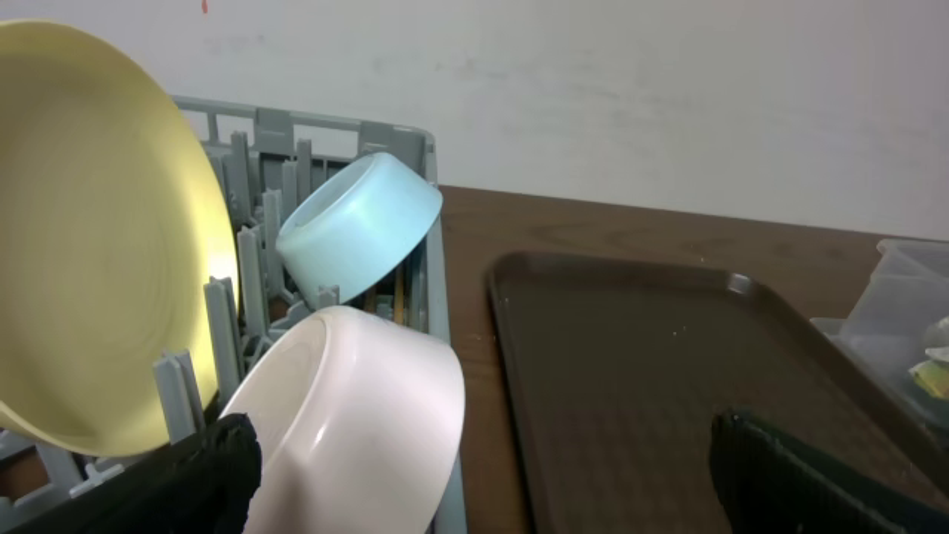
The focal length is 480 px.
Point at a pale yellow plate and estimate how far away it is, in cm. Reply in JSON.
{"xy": [116, 239], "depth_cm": 23.1}
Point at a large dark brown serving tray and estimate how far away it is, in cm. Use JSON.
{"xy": [644, 343], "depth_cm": 38.3}
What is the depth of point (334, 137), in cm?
48.1
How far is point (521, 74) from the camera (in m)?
0.537
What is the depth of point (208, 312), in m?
0.231
